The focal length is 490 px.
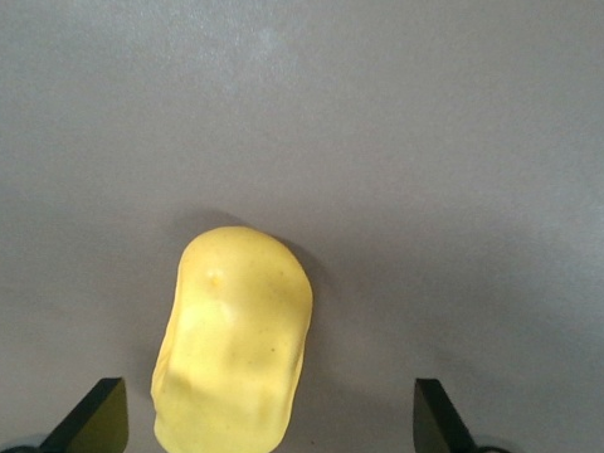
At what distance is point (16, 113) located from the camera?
0.184 metres

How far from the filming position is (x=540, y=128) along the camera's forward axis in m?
0.178

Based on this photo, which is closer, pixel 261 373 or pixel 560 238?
pixel 261 373

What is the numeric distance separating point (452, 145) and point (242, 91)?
8.0 centimetres

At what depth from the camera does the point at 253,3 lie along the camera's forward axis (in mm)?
173

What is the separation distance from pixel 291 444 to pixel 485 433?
0.081 metres

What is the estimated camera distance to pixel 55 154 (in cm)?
18.6

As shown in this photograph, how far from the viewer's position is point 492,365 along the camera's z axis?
7.70 inches

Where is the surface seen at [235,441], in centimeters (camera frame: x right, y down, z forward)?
(-2.3, 7.3, 16.6)

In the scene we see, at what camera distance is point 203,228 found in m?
0.190

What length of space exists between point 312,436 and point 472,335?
3.08 inches

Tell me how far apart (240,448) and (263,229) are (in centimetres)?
7.8

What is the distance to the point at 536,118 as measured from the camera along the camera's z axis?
17.7 centimetres

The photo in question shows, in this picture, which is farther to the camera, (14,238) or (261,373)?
(14,238)

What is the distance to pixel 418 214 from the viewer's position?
7.31 inches

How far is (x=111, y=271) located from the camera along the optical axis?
194 millimetres

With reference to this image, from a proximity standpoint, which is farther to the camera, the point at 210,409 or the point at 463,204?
the point at 463,204

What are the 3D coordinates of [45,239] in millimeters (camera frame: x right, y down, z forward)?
(-102, 5, 192)

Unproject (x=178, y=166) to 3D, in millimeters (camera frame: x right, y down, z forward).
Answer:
(-47, -23, 185)

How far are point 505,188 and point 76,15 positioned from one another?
17.0cm

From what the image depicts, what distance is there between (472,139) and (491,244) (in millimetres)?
41
